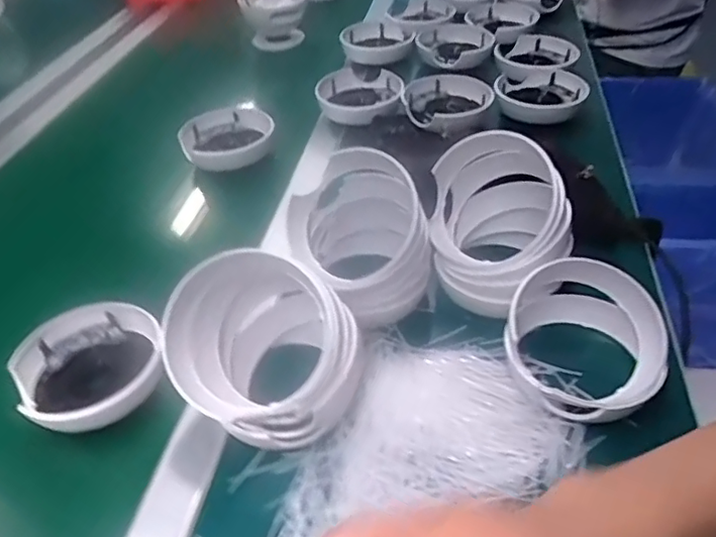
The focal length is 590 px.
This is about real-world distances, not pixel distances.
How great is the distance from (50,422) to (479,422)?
1.047 feet

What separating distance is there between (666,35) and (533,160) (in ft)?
2.972

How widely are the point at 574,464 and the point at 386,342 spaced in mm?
172

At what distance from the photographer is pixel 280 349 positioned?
0.505m

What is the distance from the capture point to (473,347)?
0.499 m

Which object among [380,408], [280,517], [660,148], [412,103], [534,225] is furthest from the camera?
[660,148]

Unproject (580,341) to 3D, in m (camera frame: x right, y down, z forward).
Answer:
(0.193, 0.064, 0.514)

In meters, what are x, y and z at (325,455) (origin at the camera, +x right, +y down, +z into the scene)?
(-0.024, 0.137, 0.434)

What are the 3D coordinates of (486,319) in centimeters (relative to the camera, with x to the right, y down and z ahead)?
(11.4, 4.5, 52.7)

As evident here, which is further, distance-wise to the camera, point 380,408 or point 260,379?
point 260,379

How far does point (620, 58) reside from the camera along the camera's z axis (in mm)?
1292

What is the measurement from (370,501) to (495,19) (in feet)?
2.885

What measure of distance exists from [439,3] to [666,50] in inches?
21.23

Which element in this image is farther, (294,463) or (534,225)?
(534,225)

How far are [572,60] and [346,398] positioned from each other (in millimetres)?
646

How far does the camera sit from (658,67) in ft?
4.253

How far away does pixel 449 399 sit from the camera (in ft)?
1.486

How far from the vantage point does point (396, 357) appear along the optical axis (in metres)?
0.491

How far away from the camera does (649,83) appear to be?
1.140 metres

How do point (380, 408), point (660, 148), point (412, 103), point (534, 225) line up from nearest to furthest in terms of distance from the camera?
point (380, 408) → point (534, 225) → point (412, 103) → point (660, 148)

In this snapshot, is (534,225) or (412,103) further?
(412,103)

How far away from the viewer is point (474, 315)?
1.739 feet

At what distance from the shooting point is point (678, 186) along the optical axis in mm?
907
